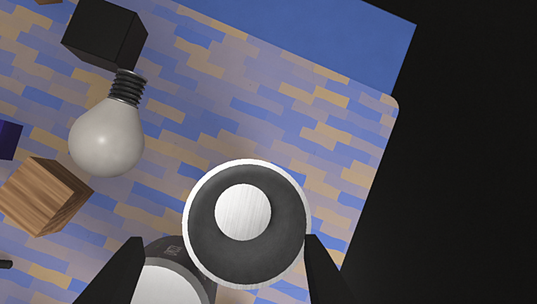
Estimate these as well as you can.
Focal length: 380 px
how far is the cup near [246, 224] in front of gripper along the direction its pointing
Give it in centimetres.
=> approx. 17.7 centimetres
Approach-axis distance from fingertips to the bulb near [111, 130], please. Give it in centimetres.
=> approx. 16.9 centimetres
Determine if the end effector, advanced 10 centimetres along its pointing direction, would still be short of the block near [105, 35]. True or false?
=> true
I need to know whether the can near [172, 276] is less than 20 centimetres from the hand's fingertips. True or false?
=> true
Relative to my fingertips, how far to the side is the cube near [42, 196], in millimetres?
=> left 150 millimetres
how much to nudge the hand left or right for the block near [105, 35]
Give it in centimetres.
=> left 10.7 centimetres
